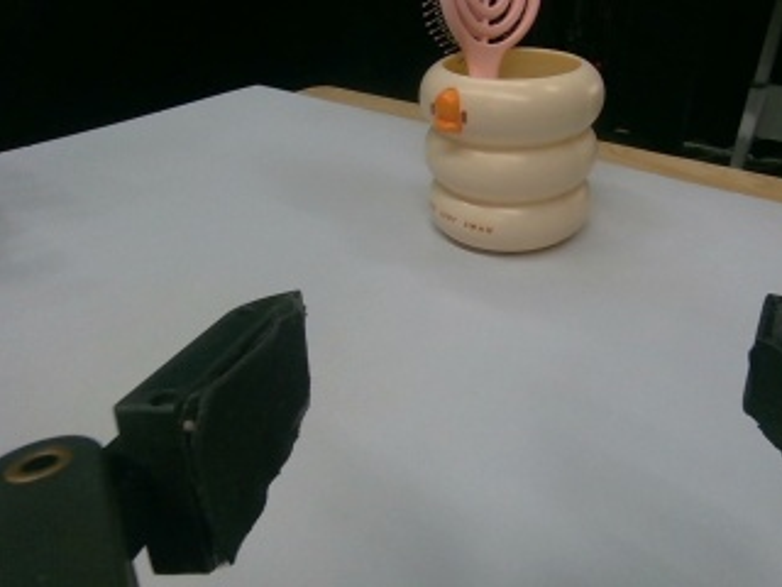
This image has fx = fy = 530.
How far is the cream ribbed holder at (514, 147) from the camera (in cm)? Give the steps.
Actual size ~ 9.5 cm
Edges: (426, 150), (595, 150)
Apparent size = 595 - 426 = 169 px
Depth = focal length * actual size / apparent size = 530 * 9.5 / 169 = 29.8 cm
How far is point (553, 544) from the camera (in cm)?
17.2
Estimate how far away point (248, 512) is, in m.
0.071
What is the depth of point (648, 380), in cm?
23.0
